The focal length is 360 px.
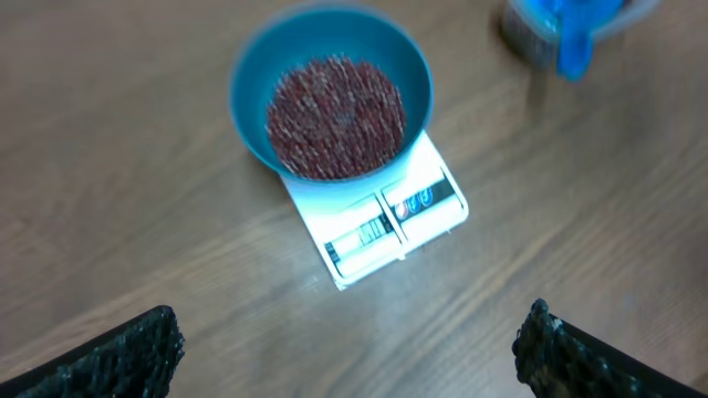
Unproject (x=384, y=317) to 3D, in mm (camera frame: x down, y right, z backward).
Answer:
(114, 28, -348)

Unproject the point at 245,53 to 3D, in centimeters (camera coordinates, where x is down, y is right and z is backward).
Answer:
(-12.5, -9.4, -30.4)

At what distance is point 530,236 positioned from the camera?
37.2 cm

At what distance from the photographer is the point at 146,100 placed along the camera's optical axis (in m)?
0.407

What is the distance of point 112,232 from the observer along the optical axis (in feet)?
1.197

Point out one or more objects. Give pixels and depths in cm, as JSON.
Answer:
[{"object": "bowl", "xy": [249, 98], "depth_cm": 32.3}, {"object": "scale", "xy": [387, 220], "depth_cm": 35.7}]

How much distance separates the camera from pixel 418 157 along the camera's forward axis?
371 mm

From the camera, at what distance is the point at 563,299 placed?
35.6cm

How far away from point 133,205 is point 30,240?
0.105 m

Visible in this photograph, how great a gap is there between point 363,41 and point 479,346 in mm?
314

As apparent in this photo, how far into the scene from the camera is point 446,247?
0.367m

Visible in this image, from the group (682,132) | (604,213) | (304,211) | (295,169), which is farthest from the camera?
(682,132)

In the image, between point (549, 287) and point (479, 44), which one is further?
point (479, 44)

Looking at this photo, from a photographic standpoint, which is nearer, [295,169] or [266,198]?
[295,169]

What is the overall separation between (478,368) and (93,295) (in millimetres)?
378

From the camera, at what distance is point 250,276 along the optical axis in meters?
0.356

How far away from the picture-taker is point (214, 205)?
37.5cm

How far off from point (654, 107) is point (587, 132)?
91mm
